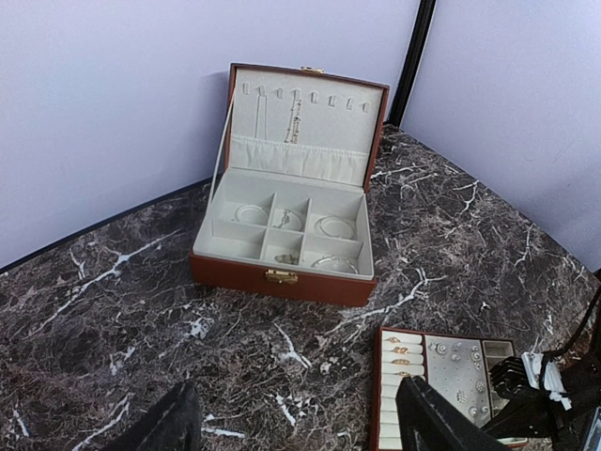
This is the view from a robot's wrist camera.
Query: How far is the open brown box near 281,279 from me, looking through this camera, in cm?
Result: Roughly 37.9 centimetres.
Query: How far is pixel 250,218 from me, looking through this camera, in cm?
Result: Roughly 50.6 centimetres.
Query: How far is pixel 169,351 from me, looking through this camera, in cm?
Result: Roughly 34.1 centimetres.
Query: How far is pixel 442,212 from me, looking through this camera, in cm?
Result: Roughly 58.9 centimetres.
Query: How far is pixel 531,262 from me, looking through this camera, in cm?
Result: Roughly 51.6 centimetres.
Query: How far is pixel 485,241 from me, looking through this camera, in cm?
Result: Roughly 54.3 centimetres.
